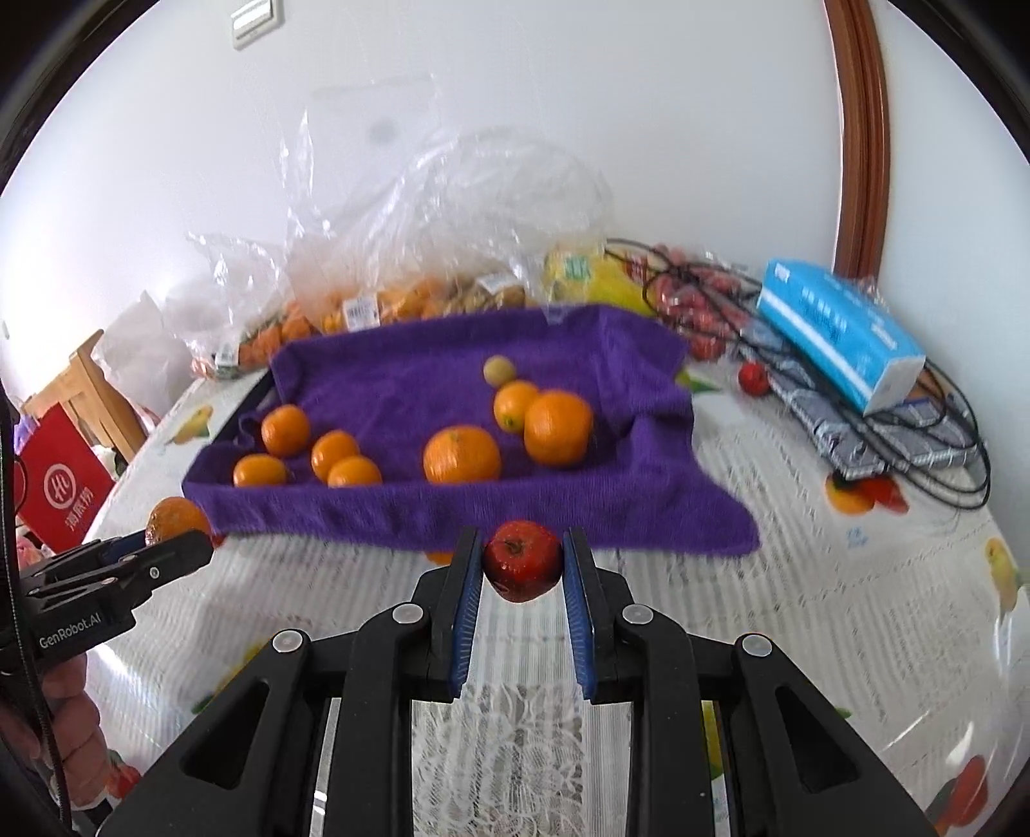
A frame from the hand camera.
To end up at the purple cloth at 394,385, does the orange at 463,451 have to move farther from the camera or closer to it? Farther
From where the camera sits, is the purple cloth at 394,385 farther or closer than the small red fruit at 523,553? Farther
Taking the blue-and-white box at 845,335 as the reference point, is the small red fruit at 523,553 to the right or to the left in the picture? Left
Taking the purple cloth at 394,385 as the fixed target, in which direction, right or left, must the blue-and-white box at 845,335 travel within the frame? Left
